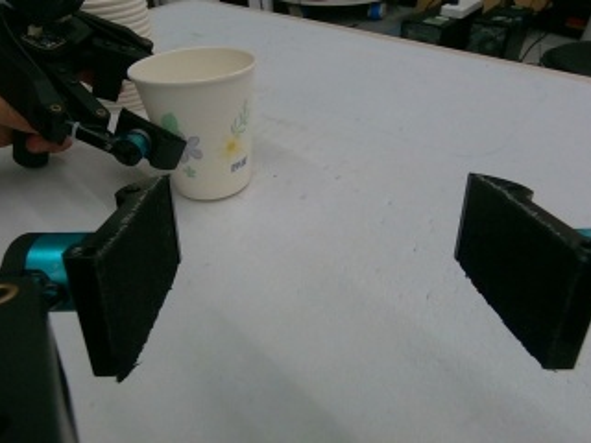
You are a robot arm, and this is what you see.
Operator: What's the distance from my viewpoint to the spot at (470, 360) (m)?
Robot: 0.176 m
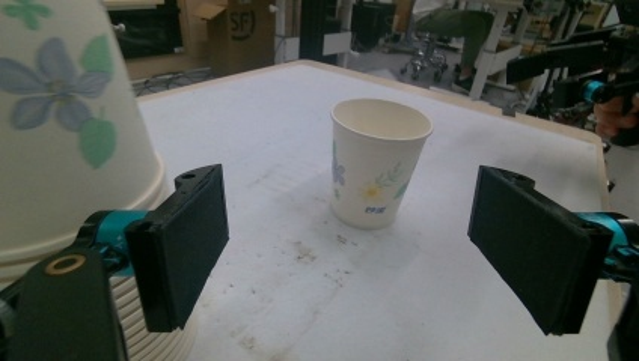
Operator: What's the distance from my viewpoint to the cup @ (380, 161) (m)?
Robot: 0.208 m
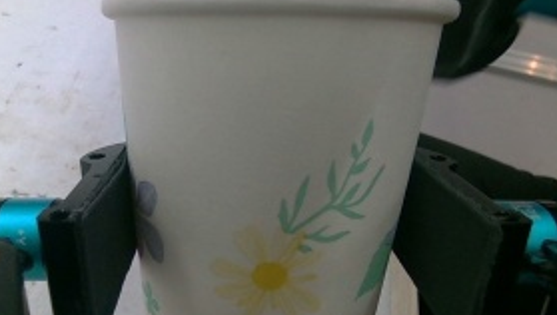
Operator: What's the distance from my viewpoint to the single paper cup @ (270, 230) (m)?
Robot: 0.074 m
